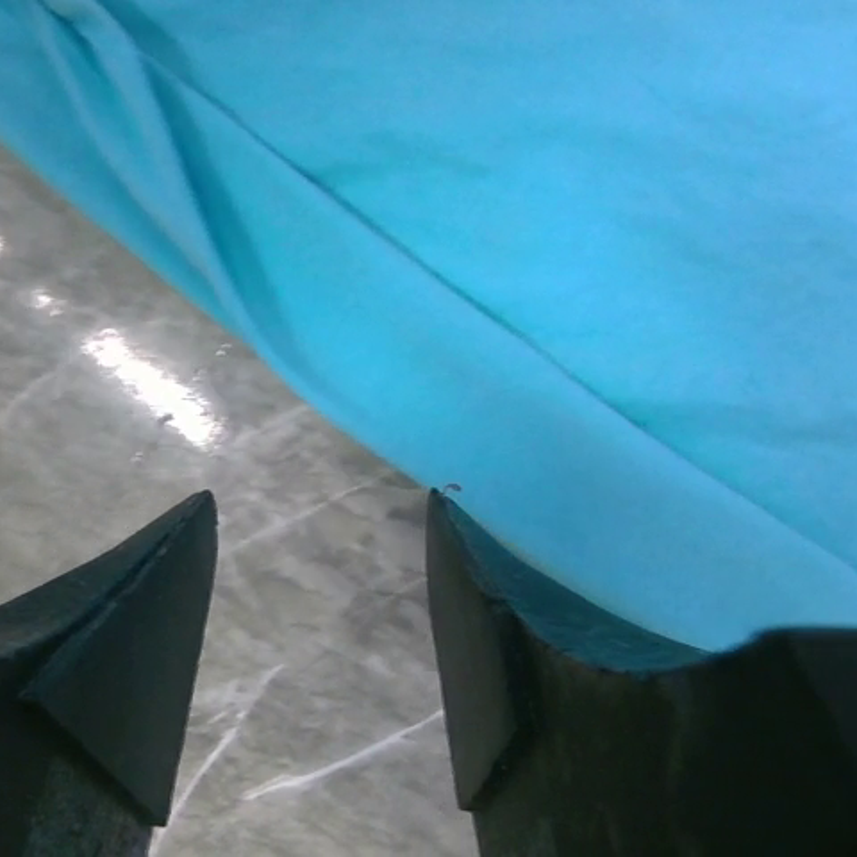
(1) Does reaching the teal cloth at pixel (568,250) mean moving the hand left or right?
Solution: right
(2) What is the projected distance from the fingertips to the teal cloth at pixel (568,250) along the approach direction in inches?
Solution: 3.3 in
